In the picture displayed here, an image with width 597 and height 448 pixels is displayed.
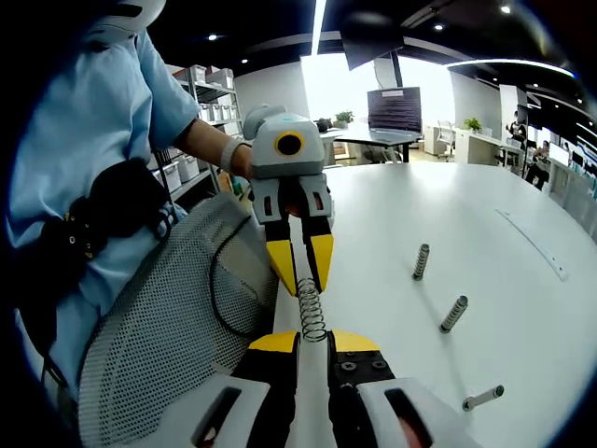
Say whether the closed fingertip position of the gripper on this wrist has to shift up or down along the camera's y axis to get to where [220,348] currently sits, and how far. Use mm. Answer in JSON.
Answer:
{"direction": "down", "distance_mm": 68}

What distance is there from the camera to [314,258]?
162 mm

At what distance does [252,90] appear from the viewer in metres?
3.381

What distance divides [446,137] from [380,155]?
2.189 meters

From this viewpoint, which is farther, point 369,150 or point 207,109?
point 369,150

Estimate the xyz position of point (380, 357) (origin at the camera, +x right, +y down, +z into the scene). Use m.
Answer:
(0.033, 0.055, 0.075)

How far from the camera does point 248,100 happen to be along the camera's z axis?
351.4 centimetres

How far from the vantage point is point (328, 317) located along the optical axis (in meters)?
0.236

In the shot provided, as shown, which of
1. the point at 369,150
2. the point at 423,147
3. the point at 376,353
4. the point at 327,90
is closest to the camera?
the point at 376,353

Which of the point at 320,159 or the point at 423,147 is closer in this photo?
the point at 320,159

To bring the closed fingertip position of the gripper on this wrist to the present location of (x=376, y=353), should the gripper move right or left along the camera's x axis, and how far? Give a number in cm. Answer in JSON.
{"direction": "right", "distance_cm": 2.8}

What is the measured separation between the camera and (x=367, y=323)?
8.62 inches

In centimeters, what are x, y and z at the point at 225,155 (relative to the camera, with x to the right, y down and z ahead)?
(-12.0, -12.0, 25.2)

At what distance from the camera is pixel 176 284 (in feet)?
0.623

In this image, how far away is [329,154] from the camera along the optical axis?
226.5 cm

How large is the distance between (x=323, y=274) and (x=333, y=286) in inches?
5.15

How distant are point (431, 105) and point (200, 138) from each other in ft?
16.050

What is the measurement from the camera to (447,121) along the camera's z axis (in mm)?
2905

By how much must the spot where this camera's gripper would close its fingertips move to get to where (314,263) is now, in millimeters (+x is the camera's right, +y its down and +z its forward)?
(2, -41, 36)

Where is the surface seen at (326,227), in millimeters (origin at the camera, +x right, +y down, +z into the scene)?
(17, -10, 177)

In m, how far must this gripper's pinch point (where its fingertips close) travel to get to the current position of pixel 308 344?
0.104

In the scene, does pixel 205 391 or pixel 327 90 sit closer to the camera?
pixel 205 391

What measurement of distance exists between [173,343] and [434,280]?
344 mm

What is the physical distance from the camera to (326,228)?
17.7 cm

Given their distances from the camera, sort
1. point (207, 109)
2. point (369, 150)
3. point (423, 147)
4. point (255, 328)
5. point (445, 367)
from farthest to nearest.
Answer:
point (423, 147)
point (369, 150)
point (207, 109)
point (255, 328)
point (445, 367)

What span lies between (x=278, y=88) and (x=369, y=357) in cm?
470.6

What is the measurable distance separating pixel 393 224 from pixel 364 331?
24.5 cm
